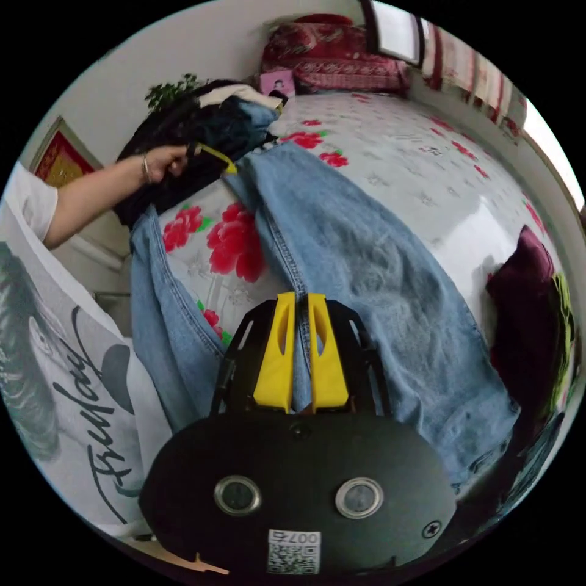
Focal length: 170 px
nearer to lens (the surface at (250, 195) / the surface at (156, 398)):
surface at (156, 398)
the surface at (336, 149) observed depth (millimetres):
325
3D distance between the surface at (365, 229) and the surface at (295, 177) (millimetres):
178
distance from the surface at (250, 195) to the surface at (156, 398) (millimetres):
390
